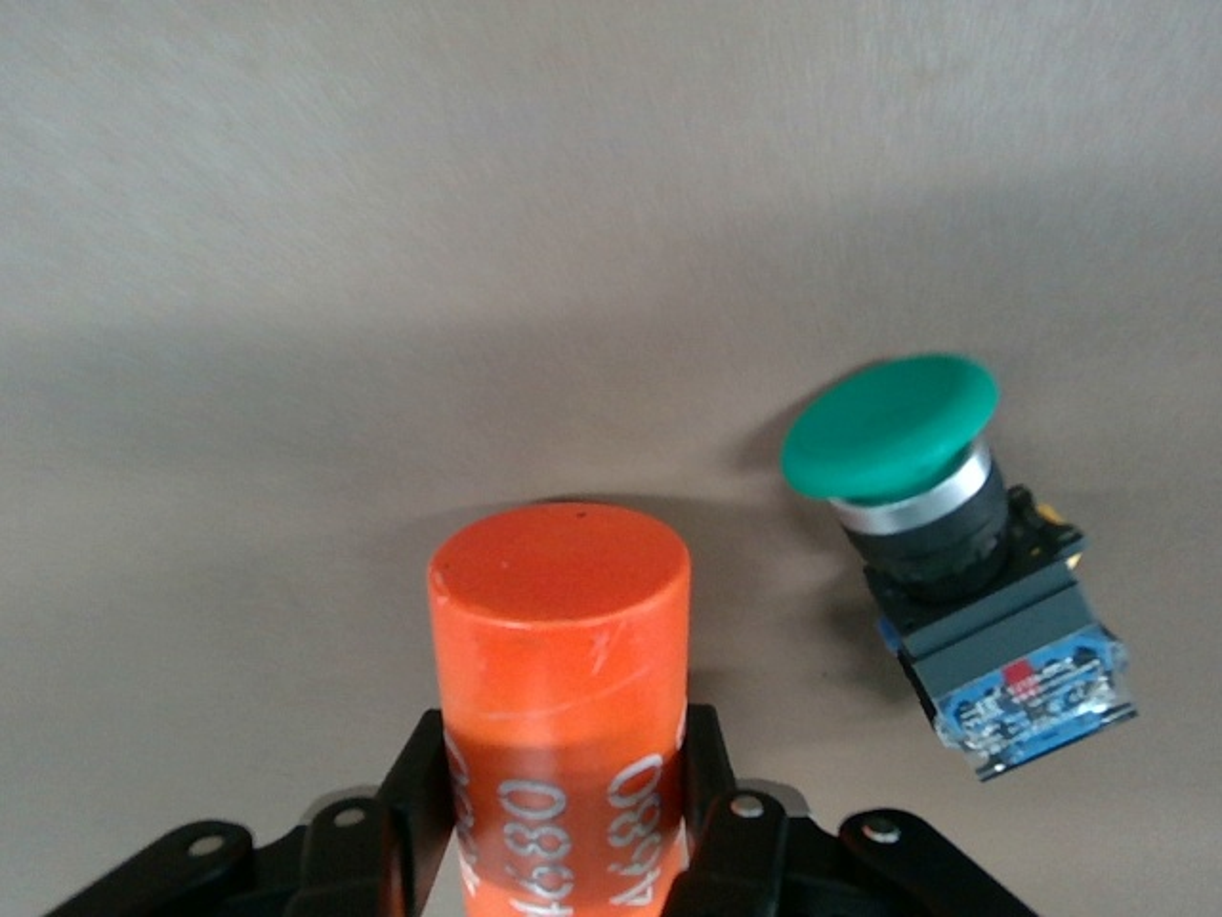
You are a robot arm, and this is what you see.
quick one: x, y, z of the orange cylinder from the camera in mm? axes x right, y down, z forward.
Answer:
(-10, 22, 121)
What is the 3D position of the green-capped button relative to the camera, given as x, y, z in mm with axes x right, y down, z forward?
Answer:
(48, -6, 130)
